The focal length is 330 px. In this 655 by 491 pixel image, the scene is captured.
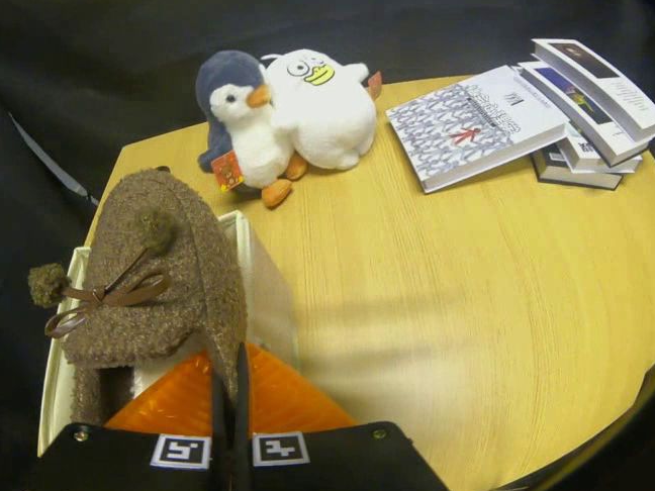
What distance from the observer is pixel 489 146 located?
0.39 metres

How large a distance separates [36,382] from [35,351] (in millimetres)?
121

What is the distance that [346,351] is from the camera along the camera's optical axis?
369 mm

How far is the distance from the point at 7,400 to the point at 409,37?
54.87 inches

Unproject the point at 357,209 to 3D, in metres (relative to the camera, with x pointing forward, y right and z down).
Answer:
(0.458, 0.043, -0.056)

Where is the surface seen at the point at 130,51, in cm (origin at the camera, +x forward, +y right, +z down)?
(47.0, -36.7, -45.5)

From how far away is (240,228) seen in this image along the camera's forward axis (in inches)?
10.10

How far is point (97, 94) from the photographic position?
553 mm

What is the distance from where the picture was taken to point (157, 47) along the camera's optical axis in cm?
47.7

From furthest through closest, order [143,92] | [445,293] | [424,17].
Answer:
[143,92] > [424,17] > [445,293]

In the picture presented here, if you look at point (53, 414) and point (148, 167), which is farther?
point (148, 167)

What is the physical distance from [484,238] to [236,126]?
14.26 inches

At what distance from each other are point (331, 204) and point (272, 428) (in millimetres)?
408

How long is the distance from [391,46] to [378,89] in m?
0.13

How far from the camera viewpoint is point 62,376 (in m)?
0.21

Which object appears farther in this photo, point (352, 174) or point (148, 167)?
point (148, 167)

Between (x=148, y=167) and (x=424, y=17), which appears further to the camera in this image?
(x=148, y=167)

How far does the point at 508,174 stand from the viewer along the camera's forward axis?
0.43 m

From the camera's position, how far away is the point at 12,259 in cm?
58.8

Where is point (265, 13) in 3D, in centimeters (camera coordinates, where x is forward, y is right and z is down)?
(44.0, -7.4, -46.3)

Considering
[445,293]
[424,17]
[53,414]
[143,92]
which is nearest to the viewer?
[53,414]

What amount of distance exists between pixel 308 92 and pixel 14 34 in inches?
28.06

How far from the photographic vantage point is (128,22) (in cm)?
40.7
